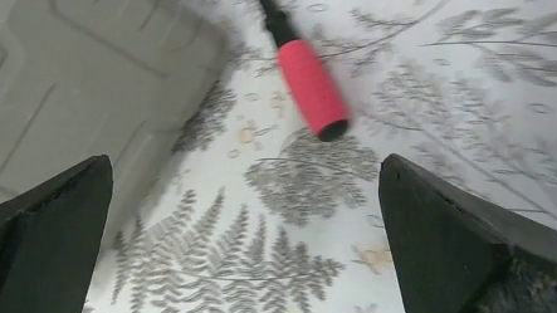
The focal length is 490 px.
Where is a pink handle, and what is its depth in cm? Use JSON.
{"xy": [314, 93], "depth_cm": 24.6}
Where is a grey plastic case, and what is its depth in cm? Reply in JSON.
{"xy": [81, 63], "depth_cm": 24.6}
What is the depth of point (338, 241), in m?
0.249
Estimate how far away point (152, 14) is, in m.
0.253
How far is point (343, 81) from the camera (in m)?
0.263
